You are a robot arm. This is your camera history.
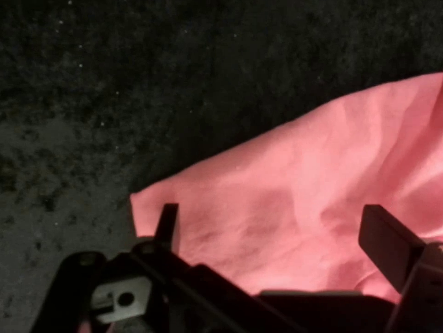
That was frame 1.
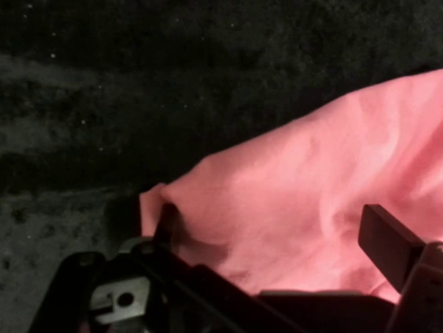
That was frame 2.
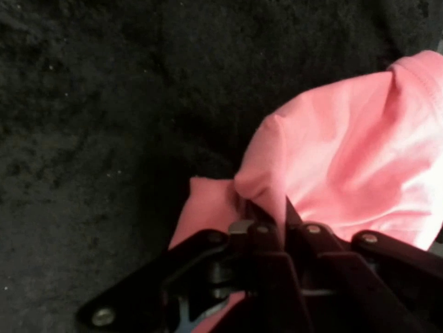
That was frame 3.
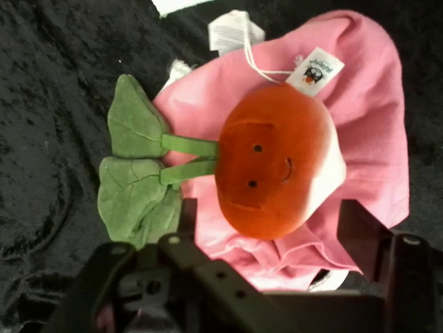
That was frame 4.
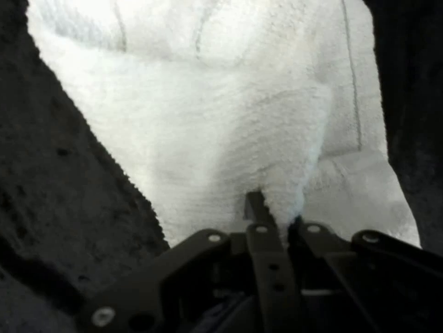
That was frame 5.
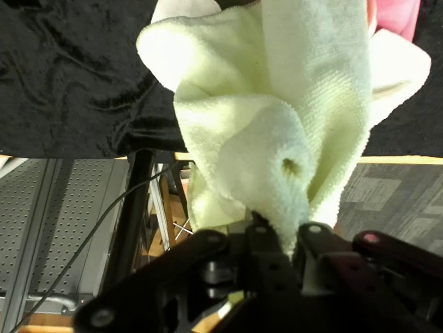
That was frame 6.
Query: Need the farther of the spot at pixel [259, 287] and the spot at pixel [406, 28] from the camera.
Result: spot at pixel [406, 28]
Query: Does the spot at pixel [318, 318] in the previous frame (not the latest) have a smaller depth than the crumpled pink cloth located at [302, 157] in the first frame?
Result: yes
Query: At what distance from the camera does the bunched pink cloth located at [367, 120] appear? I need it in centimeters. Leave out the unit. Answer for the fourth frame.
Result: 20.8
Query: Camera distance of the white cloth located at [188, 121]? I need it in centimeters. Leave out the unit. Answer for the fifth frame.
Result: 16.5
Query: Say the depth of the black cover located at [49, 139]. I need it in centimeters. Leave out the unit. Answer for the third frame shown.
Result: 16.8
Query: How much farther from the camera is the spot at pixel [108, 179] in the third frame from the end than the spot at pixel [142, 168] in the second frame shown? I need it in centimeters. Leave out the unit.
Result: 8.2
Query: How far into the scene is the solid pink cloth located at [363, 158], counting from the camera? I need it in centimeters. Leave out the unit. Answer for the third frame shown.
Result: 18.3
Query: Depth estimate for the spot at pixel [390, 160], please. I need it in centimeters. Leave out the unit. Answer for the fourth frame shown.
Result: 21.5
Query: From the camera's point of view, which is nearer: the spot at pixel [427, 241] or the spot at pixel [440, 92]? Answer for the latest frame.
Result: spot at pixel [440, 92]
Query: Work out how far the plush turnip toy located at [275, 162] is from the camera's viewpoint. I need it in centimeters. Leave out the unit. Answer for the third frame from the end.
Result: 16.6
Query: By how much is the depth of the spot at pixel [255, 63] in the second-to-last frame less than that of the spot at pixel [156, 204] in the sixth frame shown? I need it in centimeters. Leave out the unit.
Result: 156.9
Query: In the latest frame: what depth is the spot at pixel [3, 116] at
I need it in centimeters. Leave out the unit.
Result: 47.9
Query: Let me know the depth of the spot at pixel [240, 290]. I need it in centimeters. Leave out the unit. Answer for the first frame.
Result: 8.8
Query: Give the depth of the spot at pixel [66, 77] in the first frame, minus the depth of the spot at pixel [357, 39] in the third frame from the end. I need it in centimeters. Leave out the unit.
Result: -3.3
